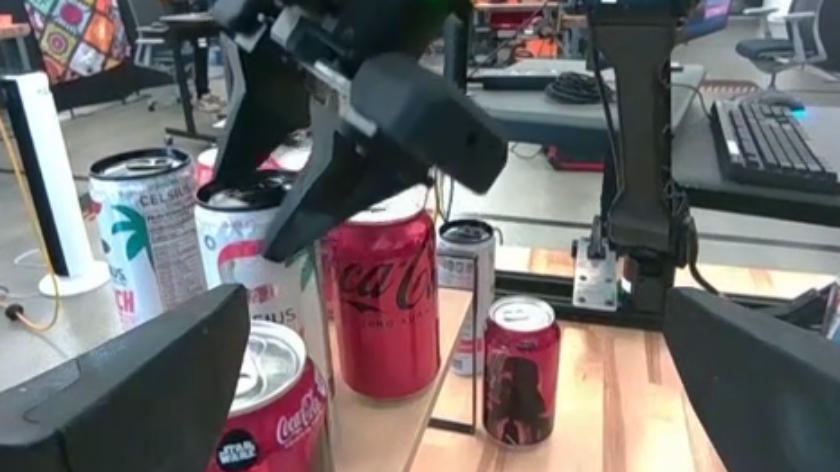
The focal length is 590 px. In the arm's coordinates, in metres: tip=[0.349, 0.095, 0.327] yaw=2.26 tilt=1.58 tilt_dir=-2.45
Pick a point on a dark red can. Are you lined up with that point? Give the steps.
Dark red can: at (377, 254)
Going straight down, the gripper lands: below the picture
Error right in the picture: about -0.030 m
Error up in the picture: about 0.201 m
Picture right, in the arm's axes = (cos(yaw), sin(yaw)) = (cos(2.26), sin(2.26)) = (-0.636, 0.772)
Picture up, in the arm's axes = (-sin(yaw), cos(yaw)) = (-0.772, -0.636)
Move = error right * picture right + error up * picture up = -0.030 * (-0.636, 0.772) + 0.201 * (-0.772, -0.636) = (-0.136, -0.151) m
Target = tip + move = (0.349, 0.095) + (-0.136, -0.151) = (0.213, -0.056) m
Distance to move = sqrt((-0.136)^2 + (-0.151)^2) = 0.203 m
Lined up (within 0.02 m)? 0.203 >= 0.02, so no
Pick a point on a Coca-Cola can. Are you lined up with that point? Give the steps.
Coca-Cola can: at (521, 330)
Going straight down, the gripper lands: below the picture
Error right in the picture: about 0.074 m
Error up in the picture: about 0.320 m
Picture right, in the arm's axes = (cos(yaw), sin(yaw)) = (cos(2.26), sin(2.26)) = (-0.636, 0.772)
Picture up, in the arm's axes = (-sin(yaw), cos(yaw)) = (-0.772, -0.636)
Move = error right * picture right + error up * picture up = 0.074 * (-0.636, 0.772) + 0.320 * (-0.772, -0.636) = (-0.294, -0.146) m
Target = tip + move = (0.349, 0.095) + (-0.294, -0.146) = (0.055, -0.051) m
Distance to move = sqrt((-0.294)^2 + (-0.146)^2) = 0.328 m
Lined up (within 0.02 m)? 0.328 >= 0.02, so no
